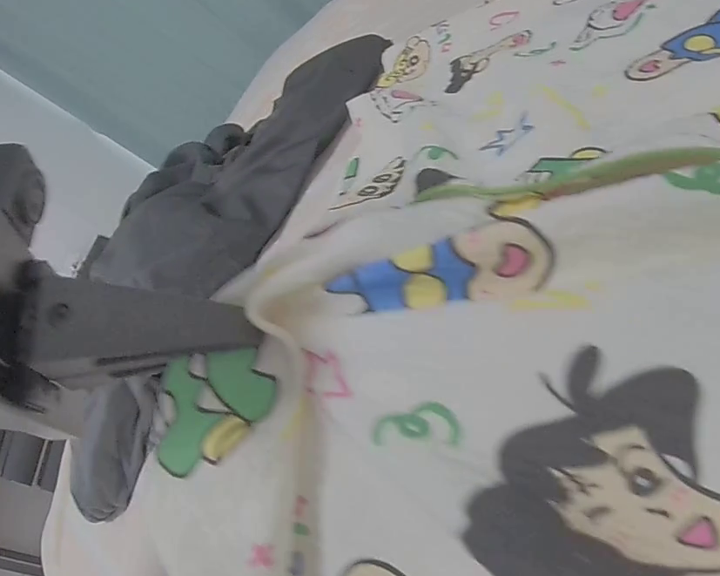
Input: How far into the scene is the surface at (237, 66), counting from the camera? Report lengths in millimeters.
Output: 1895
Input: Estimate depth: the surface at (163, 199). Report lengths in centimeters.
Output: 41.2
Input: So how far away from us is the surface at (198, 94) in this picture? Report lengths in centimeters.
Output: 203.8
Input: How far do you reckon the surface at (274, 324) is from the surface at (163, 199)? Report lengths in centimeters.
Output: 31.4
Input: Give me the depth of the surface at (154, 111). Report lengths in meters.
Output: 2.151
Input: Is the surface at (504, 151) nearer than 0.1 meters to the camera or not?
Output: no
